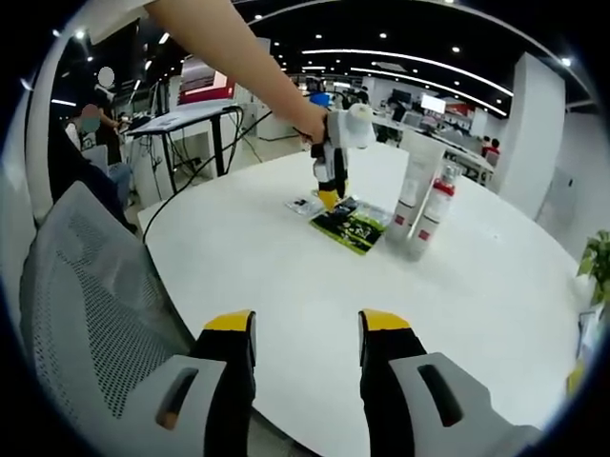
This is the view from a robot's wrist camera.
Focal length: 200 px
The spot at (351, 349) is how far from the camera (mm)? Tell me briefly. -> Roughly 189 millimeters.
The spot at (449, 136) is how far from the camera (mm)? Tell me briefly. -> Roughly 3199 millimeters.
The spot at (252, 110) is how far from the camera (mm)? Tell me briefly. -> Roughly 3596 millimeters.
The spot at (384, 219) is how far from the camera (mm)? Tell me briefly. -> Roughly 396 millimeters.
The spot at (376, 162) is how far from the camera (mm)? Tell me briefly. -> Roughly 718 millimeters.
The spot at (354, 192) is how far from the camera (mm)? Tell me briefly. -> Roughly 487 millimeters.
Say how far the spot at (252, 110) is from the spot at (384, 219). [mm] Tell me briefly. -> roughly 4178 millimeters
